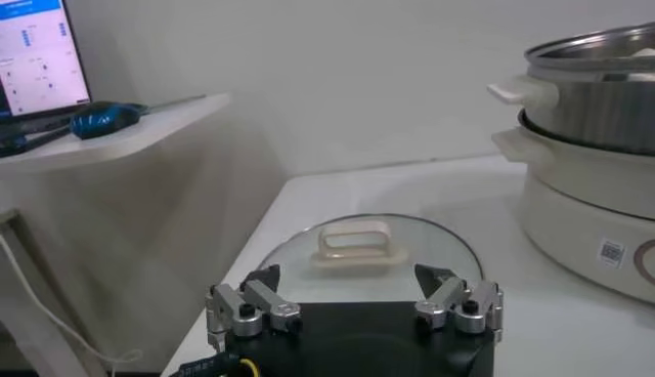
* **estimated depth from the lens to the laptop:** 24.7 in.
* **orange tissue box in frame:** NO.
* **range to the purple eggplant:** No purple eggplant in view.
